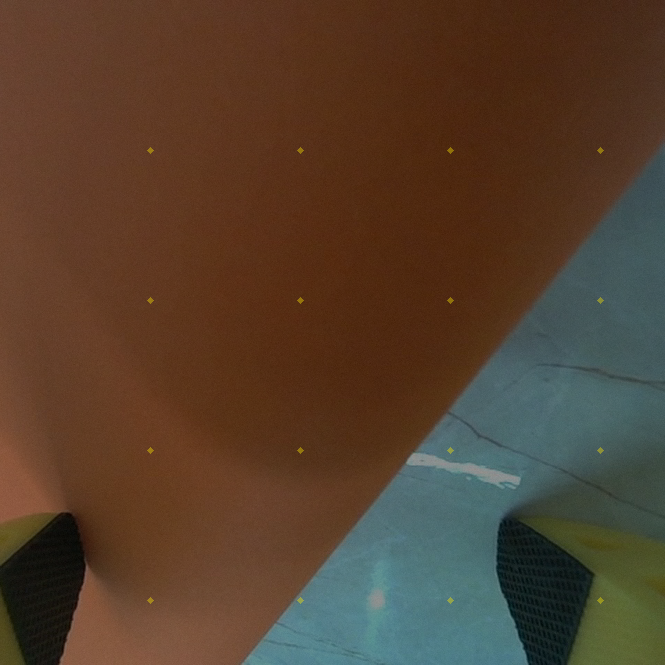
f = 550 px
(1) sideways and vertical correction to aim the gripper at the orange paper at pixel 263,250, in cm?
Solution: 0.4 cm left, 5.2 cm up
